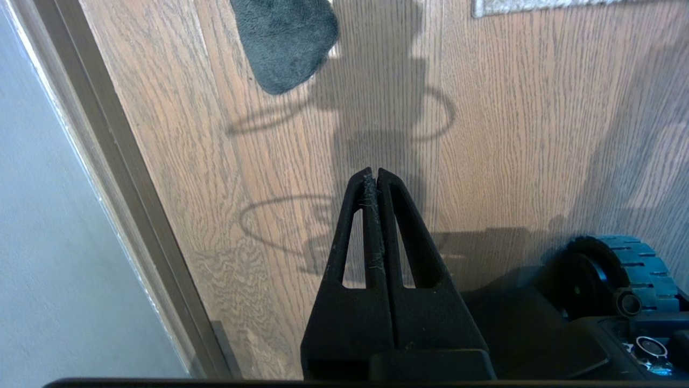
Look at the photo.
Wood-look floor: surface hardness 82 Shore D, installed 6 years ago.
Q1. Give the depth of the surface at (30, 212) relative to the camera. Answer in inches. Round it.
A1. approximately 12 inches

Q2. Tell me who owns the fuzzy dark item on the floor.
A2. Can't tell from the photo.

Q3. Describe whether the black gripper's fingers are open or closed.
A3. The fingers are closed, with their tips together.

Q4. Find the distance between the point at (285, 40) and the camera. Answer in inches. Round it.
A4. approximately 13 inches

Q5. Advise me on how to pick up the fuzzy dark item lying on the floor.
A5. Pinch a raised edge or fold of the soft material gently between the fingers and lift it straight up.

Q6. Camera distance of the surface at (171, 236) (inches)? Round it.
A6. approximately 19 inches

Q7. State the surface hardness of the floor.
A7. 82 Shore D

